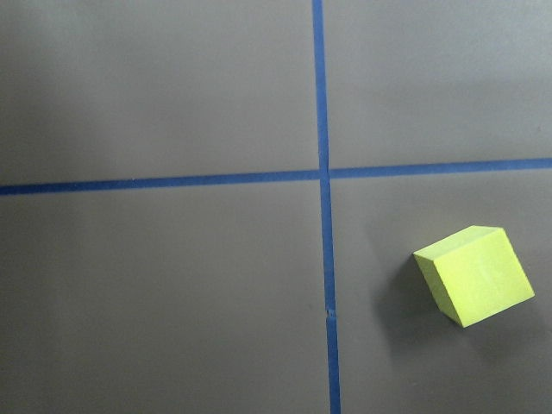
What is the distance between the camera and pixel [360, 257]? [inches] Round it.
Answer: 15 inches, roughly.
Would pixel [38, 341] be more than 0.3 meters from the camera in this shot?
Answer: yes
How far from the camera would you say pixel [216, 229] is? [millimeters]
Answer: It's about 395 millimeters away.
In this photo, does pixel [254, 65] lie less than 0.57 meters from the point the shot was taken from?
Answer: yes
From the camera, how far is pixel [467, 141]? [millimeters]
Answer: I'd say 383 millimeters.
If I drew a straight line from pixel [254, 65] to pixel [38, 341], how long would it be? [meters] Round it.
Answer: Just about 0.35 meters.
